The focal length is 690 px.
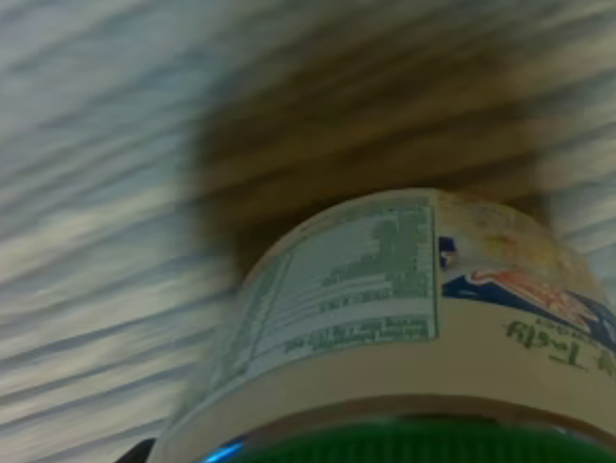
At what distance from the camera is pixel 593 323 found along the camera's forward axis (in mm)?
77

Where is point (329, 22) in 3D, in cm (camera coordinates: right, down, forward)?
(0.4, -3.5, 11.6)

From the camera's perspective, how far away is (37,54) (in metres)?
0.123

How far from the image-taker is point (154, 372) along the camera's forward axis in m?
0.141

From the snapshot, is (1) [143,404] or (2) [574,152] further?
(1) [143,404]

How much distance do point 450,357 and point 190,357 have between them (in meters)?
0.083

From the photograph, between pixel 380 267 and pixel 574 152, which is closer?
pixel 380 267

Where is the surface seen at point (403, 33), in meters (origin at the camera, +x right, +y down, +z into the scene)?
(0.016, -0.033, 0.115)

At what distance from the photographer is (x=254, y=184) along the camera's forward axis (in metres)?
0.127

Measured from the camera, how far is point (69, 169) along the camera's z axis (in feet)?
0.423

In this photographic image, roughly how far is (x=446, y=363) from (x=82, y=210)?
86mm

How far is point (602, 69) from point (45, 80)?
9.4 cm

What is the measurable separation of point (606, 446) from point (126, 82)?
0.096 metres

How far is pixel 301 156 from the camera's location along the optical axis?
0.124 metres

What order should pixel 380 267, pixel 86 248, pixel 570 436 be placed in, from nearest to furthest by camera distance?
pixel 570 436 < pixel 380 267 < pixel 86 248

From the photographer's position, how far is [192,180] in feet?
0.418

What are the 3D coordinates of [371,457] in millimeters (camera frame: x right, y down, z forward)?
(5, 18, 56)

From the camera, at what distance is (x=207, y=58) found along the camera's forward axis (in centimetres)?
12.0

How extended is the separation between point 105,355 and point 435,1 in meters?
0.090

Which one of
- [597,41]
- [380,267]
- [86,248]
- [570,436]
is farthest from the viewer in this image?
[86,248]

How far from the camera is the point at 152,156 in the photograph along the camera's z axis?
4.99 inches

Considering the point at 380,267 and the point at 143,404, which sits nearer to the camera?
the point at 380,267

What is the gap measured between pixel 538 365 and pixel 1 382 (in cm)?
11.4
